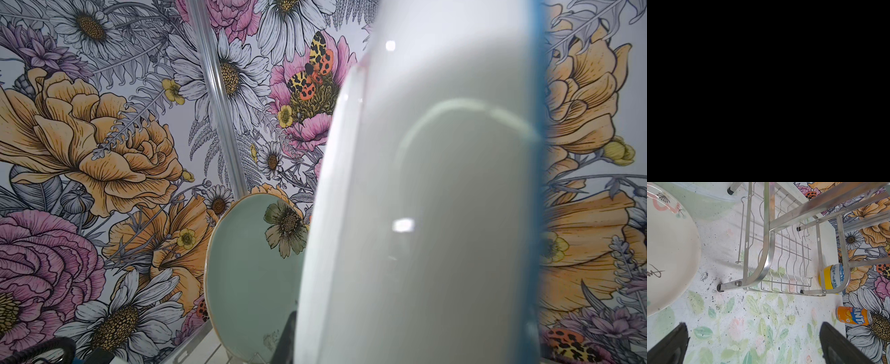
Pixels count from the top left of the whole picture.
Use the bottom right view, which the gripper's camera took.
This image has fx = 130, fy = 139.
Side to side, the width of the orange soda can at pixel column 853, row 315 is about 2.7 inches.
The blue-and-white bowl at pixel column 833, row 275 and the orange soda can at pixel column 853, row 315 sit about 8.4 inches from each other.
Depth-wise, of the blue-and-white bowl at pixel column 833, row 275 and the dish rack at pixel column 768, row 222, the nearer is the dish rack.
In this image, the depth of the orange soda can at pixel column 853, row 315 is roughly 22.0 inches.
